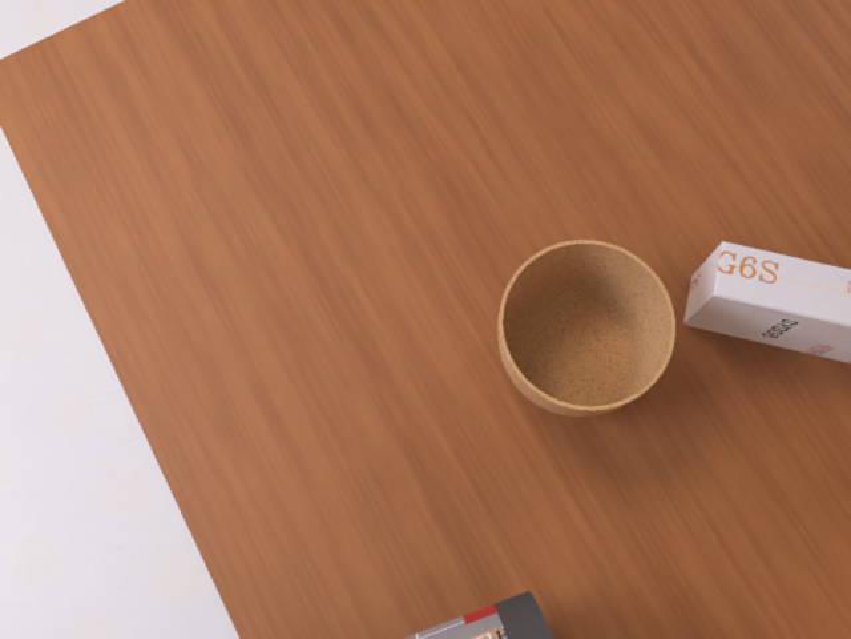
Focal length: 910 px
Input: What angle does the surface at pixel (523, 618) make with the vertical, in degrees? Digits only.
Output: 37
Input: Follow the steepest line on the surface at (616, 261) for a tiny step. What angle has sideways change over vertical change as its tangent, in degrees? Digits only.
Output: 3
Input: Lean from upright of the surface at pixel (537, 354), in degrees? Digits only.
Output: 90
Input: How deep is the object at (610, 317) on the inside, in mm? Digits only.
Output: 46
